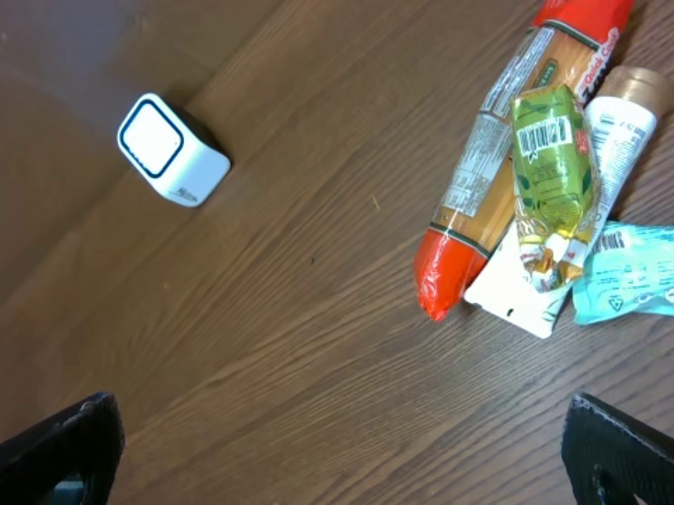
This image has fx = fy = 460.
[request] Is the green packet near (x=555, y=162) less than 3 centimeters in width? Return a boolean.
[reply] False
[request] What displacement of the green packet near (x=555, y=162), in camera-frame left/right, up/down and forward/back, would make it coincide with the barcode near (x=542, y=135)? Use cm.
[reply] Left: 0.6 centimeters / up: 1.9 centimeters / forward: 0.6 centimeters
